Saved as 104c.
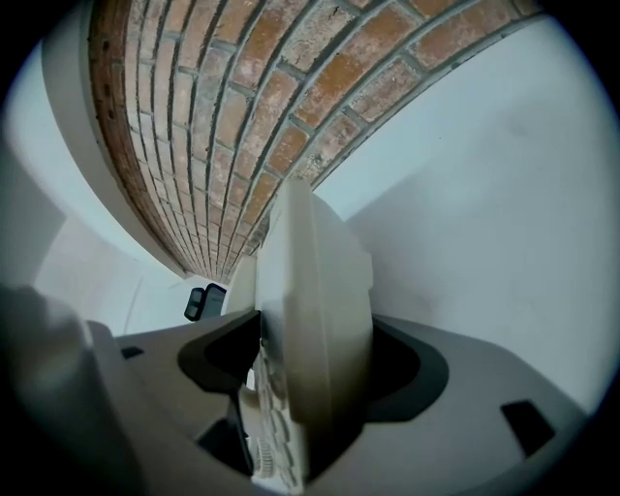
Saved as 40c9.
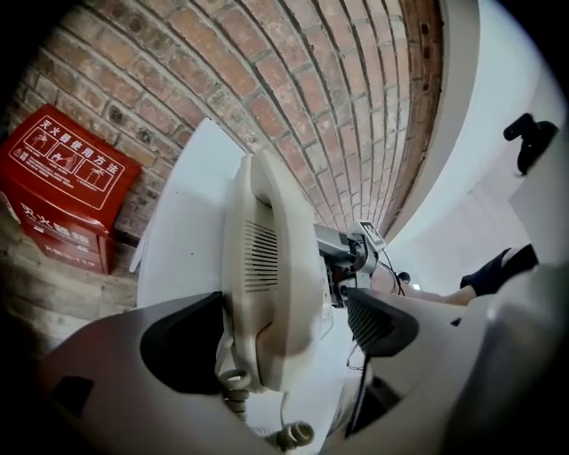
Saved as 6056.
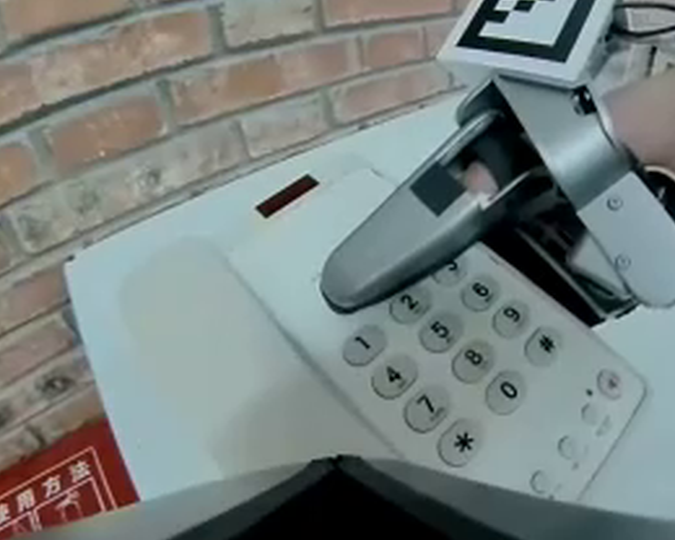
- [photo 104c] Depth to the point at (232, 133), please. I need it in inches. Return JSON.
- {"estimate_in": 8.8}
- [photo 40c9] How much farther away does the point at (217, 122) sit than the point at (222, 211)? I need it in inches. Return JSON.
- {"estimate_in": 2.8}
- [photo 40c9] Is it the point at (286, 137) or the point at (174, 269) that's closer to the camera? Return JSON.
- {"estimate": "point at (174, 269)"}
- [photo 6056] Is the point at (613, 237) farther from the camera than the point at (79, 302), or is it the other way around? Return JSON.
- {"estimate": "point at (79, 302)"}
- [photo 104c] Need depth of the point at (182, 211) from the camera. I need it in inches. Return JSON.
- {"estimate_in": 18.8}
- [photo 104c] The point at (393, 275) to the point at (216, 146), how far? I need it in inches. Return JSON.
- {"estimate_in": 15.0}
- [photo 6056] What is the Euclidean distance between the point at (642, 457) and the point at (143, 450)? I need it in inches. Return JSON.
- {"estimate_in": 10.8}
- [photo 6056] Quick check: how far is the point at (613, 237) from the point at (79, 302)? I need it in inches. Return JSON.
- {"estimate_in": 13.8}
